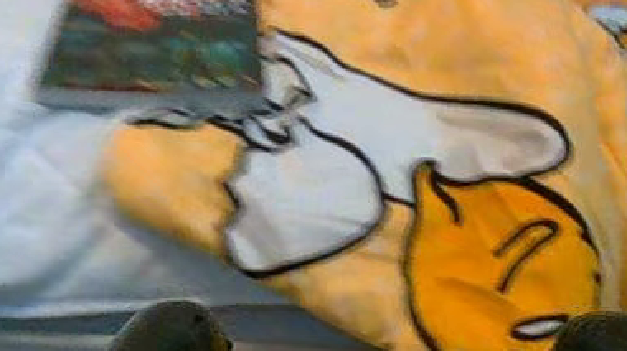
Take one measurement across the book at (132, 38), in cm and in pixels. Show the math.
Actual span: about 13.2 cm
Edges: (53, 38), (258, 38)
Span in pixels = 258 - 53 = 205 px
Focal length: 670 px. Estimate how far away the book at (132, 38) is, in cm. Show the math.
Depth = focal length * actual span / span in pixels = 670 * 13.2 / 205 = 43.1 cm
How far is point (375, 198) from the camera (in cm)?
37.5
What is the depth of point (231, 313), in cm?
37.3
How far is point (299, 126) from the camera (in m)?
0.40
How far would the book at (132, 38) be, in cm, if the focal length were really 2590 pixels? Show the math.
Depth = focal length * actual span / span in pixels = 2590 * 13.2 / 205 = 166.8 cm
